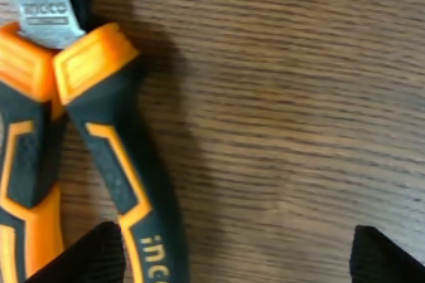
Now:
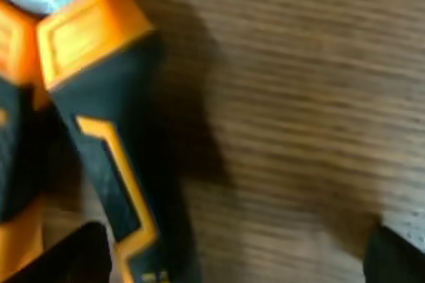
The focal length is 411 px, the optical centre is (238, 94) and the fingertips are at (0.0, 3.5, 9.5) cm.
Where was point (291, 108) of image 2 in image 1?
[249, 106]
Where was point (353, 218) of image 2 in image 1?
[303, 189]
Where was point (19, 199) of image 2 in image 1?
[43, 189]
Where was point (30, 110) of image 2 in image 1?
[49, 120]
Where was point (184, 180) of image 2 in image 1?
[169, 167]
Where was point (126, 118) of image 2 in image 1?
[123, 122]
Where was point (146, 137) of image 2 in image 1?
[139, 136]
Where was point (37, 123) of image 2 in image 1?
[53, 129]
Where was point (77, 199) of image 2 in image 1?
[86, 185]
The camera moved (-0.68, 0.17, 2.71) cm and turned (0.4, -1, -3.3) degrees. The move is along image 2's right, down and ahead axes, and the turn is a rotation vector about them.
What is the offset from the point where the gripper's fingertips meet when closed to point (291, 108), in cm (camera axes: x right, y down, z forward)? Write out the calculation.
Match in image 1: (249, 106)
Lens distortion: small
With the camera's turn undone = (249, 106) rotated by (-0.4, 1, 3.3) degrees = (255, 110)
Shift in x = 255 − 291 = -36 px
Pixels from centre = 255 − 238 = 17 px
Depth = (focal length × move right − pixels from centre × move ahead) / shift = (411 × (-0.68) − 17 × 2.71) / (-36) = (-279.48 − 46.07) / (-36) = -325.55 / (-36) = 9.0 cm
Right of the camera = (x − centre x) × depth / focal length = (291 − 238) × 9.0 / 411 = 1.2 cm
Down from the camera = (y − centre y) × depth / focal length = (108 − 94) × 9.0 / 411 = 0.3 cm
From the fingertips = (right, down, depth) − fingertips = (1.2, 0.3, 9.0) − (0.0, 3.5, 9.5) = (1.2, -3.2, -0.5) cm
Between the fingers? no
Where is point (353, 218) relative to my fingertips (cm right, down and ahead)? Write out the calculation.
Match in image 1: (303, 189)
Lens distortion: small
With the camera's turn undone = (303, 189) rotated by (-0.4, 1, 3.3) degrees = (305, 196)
Shift in x = 305 − 353 = -48 px
Pixels from centre = 305 − 238 = 67 px
Depth = (focal length × move right − pixels from centre × move ahead) / shift = (411 × (-0.68) − 67 × 2.71) / (-48) = (-279.48 − 181.57) / (-48) = -461.05 / (-48) = 9.6 cm
Right of the camera = (x − centre x) × depth / focal length = (353 − 238) × 9.6 / 411 = 2.7 cm
Down from the camera = (y − centre y) × depth / focal length = (218 − 94) × 9.6 / 411 = 2.9 cm
From the fingertips = (right, down, depth) − fingertips = (2.7, 2.9, 9.6) − (0.0, 3.5, 9.5) = (2.7, -0.6, 0.1) cm
Between the fingers? maybe
